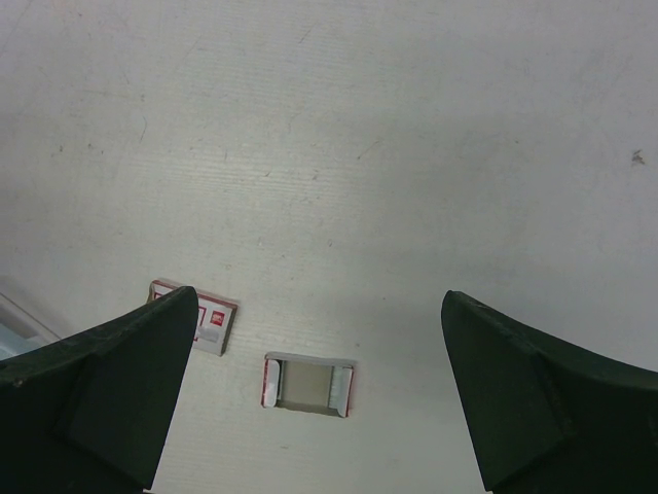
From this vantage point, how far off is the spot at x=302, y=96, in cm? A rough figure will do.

31 centimeters.

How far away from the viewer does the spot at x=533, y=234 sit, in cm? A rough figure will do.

30 centimeters.

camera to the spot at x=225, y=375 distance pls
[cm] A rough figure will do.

32 centimeters.

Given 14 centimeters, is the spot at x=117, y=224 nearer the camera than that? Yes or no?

No.

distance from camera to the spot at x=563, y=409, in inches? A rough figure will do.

3 inches.

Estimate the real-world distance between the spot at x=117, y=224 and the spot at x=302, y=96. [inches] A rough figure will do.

7 inches.

